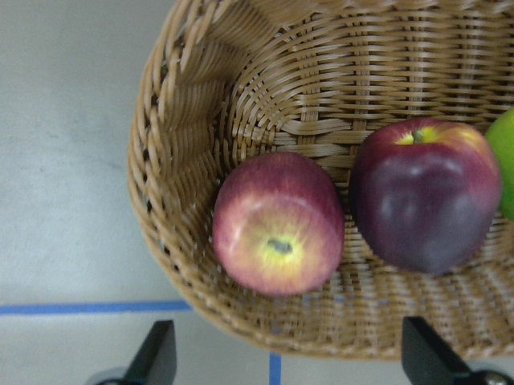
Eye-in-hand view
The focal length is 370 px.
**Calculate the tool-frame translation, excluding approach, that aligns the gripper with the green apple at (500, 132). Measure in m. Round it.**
0.13 metres right, 0.09 metres up

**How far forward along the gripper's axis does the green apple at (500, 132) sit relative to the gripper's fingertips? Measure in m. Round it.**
about 0.07 metres

